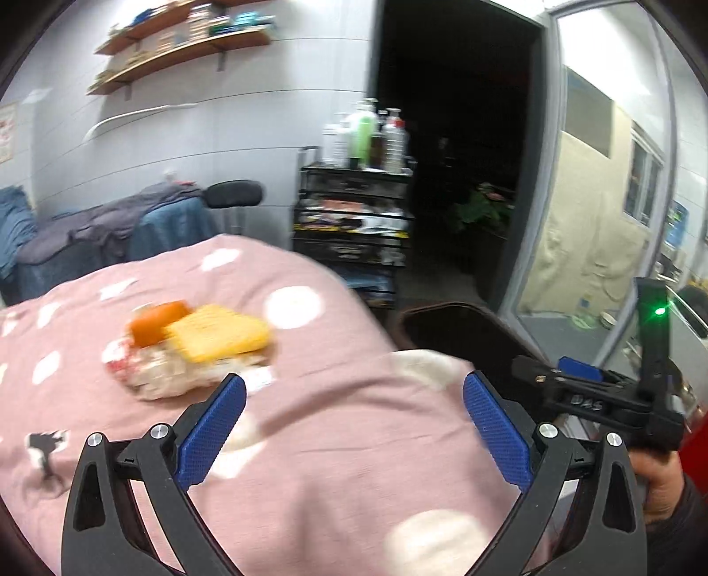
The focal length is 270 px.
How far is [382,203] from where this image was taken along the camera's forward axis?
80.7cm

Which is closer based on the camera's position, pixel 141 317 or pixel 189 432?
pixel 189 432

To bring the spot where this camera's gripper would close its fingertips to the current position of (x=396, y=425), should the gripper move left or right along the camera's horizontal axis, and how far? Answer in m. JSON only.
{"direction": "right", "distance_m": 0.031}

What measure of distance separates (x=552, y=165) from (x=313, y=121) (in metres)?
1.29

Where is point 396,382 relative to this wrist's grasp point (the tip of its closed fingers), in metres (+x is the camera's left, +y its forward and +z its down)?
(-0.033, 0.077, 0.033)

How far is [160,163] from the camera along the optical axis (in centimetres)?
109.0

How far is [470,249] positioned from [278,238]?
1696 mm

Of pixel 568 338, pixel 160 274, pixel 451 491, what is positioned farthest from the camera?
pixel 568 338

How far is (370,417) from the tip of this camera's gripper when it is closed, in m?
0.08

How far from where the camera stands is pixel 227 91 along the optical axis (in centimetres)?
94.2

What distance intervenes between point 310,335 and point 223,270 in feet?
0.58

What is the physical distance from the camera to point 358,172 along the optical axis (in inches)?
30.24

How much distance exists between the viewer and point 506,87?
1.61 m

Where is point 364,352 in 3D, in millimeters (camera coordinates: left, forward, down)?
(-9, 251, 52)

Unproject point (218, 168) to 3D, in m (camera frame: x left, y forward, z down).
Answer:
(0.698, 1.151, -0.659)

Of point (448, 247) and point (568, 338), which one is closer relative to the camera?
point (568, 338)

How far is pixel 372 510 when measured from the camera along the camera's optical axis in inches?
4.77

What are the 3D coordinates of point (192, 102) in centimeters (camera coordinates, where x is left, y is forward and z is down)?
(84.1, 94.0, -100.8)

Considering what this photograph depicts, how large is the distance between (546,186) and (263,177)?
60.13 inches

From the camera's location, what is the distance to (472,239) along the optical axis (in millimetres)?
2185

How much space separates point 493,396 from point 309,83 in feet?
4.51

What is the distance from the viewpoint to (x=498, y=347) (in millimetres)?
433

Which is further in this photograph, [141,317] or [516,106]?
[516,106]

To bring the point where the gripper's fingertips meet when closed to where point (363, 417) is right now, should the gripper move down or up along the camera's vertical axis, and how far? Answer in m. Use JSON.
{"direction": "down", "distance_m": 0.055}

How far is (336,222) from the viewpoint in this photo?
0.71 metres

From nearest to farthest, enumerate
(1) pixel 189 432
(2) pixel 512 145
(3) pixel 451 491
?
(1) pixel 189 432 < (3) pixel 451 491 < (2) pixel 512 145

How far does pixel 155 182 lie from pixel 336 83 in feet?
3.68
